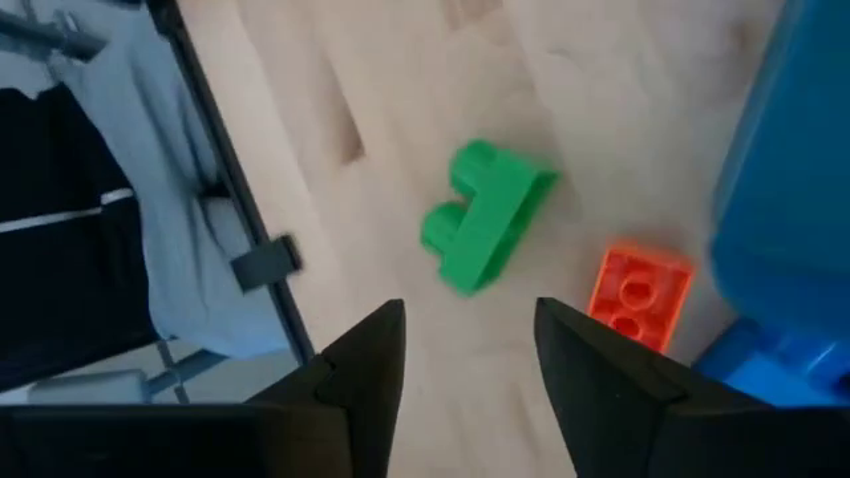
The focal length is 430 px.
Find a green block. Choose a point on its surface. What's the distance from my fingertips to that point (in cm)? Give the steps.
Where the fingertips would meet: at (468, 314), depth ≈ 10.9 cm
Green block: at (485, 226), depth ≈ 17.7 cm
Forward = object depth - fingertip depth = 17.7 - 10.9 = 6.8 cm
Right of the fingertips ≈ 1.4 cm
Down from the fingertips ≈ -2.5 cm
Straight-line distance = √(forward² + right² + down²) = √(6.8² + 1.4² + (-2.5)²) = 7.4 cm
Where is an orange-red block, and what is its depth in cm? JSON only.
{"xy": [642, 296], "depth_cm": 16.7}
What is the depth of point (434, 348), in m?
0.239
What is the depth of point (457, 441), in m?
0.246
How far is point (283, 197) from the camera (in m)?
0.264
